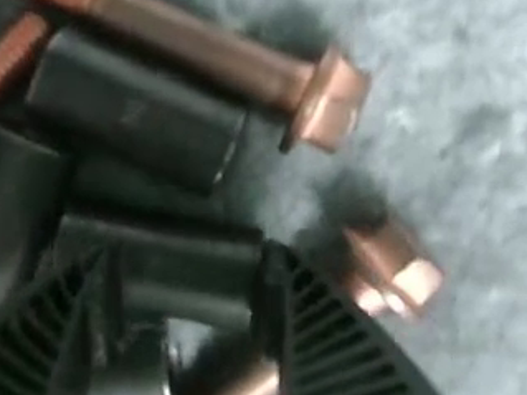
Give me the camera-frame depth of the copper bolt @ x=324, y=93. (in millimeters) 105
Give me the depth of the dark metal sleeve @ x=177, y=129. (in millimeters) 110
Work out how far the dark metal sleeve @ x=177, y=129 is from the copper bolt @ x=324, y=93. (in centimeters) 2.2
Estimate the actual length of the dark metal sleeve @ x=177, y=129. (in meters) 0.032
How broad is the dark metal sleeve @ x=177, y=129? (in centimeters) 1.4
